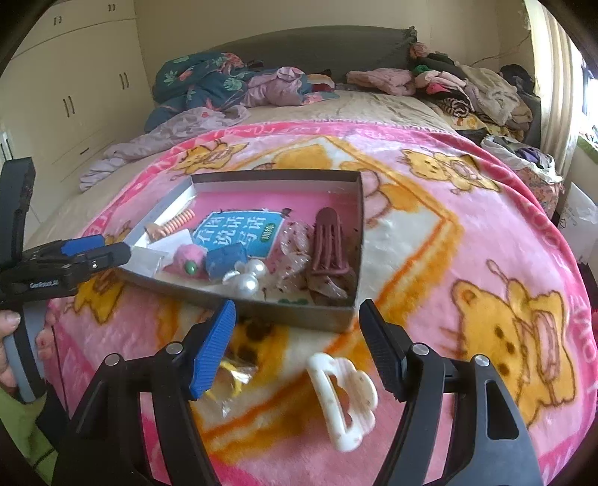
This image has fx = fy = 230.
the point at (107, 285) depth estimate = 9.8 inches
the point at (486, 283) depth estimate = 7.4 inches
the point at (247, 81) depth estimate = 41.6 inches
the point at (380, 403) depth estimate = 5.3 inches
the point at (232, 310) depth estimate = 4.6 inches
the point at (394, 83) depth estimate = 44.2 inches
